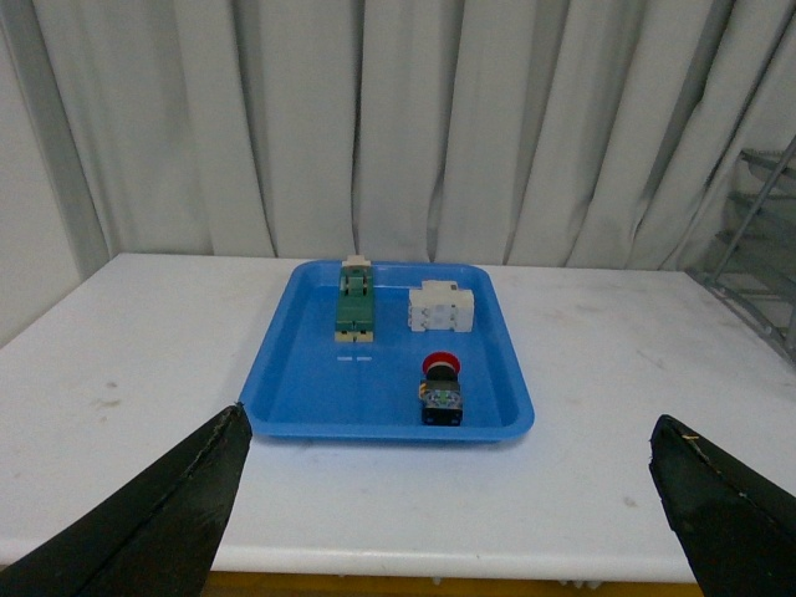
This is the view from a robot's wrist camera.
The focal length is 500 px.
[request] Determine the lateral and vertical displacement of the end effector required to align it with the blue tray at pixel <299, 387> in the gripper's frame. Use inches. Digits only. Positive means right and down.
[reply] (-4.2, 9.9)
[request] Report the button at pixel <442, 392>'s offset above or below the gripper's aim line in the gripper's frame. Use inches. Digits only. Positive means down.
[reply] 8.8
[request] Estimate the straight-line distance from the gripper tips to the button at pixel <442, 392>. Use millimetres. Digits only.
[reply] 355
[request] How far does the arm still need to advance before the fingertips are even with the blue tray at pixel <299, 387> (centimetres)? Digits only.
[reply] 31.4
